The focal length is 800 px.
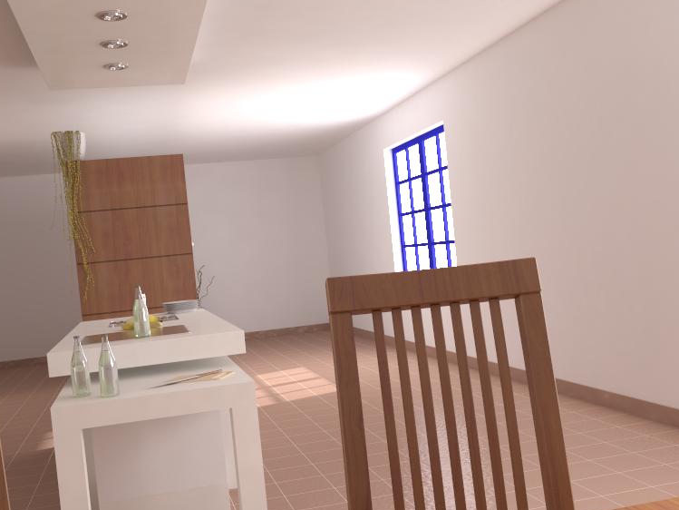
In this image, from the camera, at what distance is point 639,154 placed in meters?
4.39

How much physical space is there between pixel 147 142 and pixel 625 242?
228 inches

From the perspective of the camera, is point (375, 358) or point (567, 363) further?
point (375, 358)

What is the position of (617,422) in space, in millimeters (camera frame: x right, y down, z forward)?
(1554, 934, 4500)

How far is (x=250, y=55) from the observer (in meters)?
5.54

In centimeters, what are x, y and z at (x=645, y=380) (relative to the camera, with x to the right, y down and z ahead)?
(172, 70, 452)

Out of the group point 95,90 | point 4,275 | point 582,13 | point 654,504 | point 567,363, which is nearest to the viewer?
point 654,504

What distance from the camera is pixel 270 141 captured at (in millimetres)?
9650

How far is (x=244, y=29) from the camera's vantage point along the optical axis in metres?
4.90

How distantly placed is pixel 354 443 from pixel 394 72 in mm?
5632

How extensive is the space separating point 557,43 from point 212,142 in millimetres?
5095

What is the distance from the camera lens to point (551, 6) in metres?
5.10

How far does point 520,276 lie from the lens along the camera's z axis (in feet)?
4.12

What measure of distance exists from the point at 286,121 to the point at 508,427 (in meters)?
7.35

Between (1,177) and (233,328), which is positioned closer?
(233,328)

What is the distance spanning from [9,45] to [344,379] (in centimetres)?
428

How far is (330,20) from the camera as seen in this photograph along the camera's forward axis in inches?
193

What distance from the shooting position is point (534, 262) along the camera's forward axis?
126 centimetres

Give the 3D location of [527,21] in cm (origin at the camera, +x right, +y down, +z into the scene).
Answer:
(124, -155, 538)

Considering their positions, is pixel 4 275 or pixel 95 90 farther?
pixel 4 275

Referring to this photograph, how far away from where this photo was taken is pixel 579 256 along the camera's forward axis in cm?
507

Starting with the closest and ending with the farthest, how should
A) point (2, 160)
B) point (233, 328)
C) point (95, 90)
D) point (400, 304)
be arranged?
point (400, 304) < point (233, 328) < point (95, 90) < point (2, 160)

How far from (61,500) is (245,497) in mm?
661
